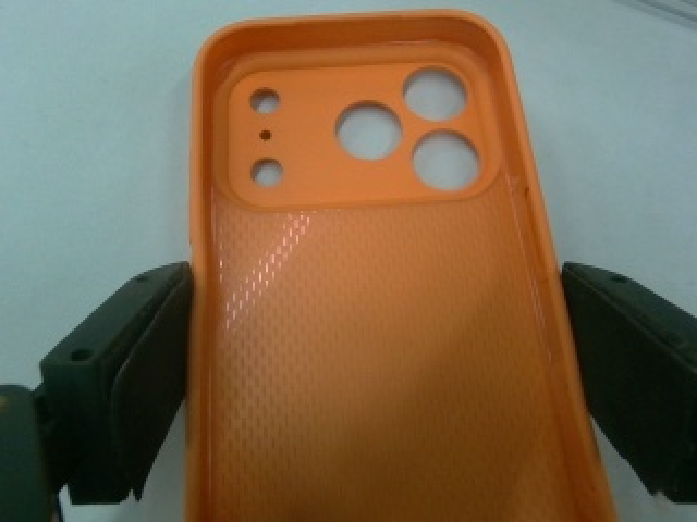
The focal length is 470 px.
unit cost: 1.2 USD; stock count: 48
Prompt: How far does the orange phone case at (380, 327) lie from the point of view of this shot? No need to be exact.
Response: About 9 cm

Prompt: If I'm looking through this camera, how far away is the spot at pixel (486, 72)? No need to be exact.
Response: About 11 cm

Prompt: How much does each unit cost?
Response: Each unit costs 1.2 USD.

Prompt: Are the camera and the spot at pixel (475, 388) separated by more than 10 cm? (Y/N)
Response: N

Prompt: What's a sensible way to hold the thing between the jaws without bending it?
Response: Gently, by its side edges

Prompt: Estimate, in the real 3D scene, the distance from the orange phone case at (380, 327) to the spot at pixel (258, 244). No need to be exact.
Response: About 3 cm

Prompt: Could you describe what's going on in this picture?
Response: An orange phone case with several round camera cutouts sits between two dark gripper fingers. Its inside faces the camera, showing a fine textured pattern with a shiny streak. The surface behind it is plain and pale.

